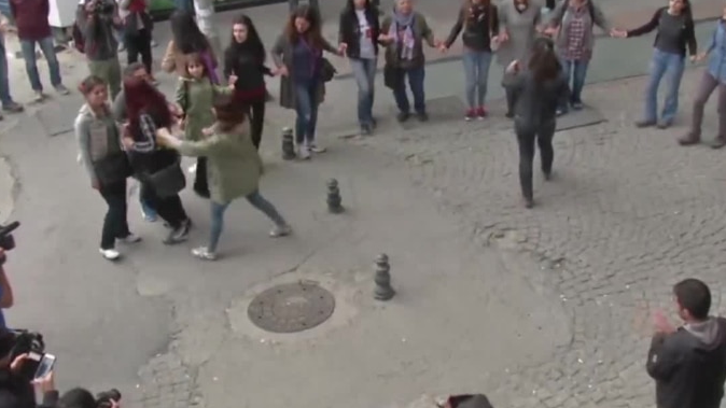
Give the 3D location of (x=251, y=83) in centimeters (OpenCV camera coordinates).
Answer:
(-111, -121, 1035)

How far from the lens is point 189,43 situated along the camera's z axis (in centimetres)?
1024

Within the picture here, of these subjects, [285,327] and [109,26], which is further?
[109,26]

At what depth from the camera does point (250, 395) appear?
771 cm

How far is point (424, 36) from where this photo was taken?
11.1 m

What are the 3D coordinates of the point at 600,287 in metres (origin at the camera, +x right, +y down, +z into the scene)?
(2.02, 0.72, 8.68)

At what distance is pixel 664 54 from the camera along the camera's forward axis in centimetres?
1075

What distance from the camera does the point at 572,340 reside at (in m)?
8.06

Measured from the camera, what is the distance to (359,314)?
853cm

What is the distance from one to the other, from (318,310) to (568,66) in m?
4.75

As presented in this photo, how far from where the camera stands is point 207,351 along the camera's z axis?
8.22 meters

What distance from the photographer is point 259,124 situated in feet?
35.0

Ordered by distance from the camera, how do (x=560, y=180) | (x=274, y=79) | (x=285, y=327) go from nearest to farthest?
(x=285, y=327) → (x=560, y=180) → (x=274, y=79)

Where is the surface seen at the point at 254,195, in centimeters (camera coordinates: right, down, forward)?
(-94, -8, 908)

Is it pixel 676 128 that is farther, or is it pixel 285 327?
pixel 676 128

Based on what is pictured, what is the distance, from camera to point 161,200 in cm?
957

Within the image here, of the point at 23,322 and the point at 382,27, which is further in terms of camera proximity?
the point at 382,27

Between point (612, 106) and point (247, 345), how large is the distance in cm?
577

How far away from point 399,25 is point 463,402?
6.83m

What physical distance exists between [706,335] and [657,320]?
0.87ft

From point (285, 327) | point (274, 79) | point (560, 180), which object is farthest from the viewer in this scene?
point (274, 79)

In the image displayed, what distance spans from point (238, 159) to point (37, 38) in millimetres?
4735

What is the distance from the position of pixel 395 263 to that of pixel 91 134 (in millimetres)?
2808
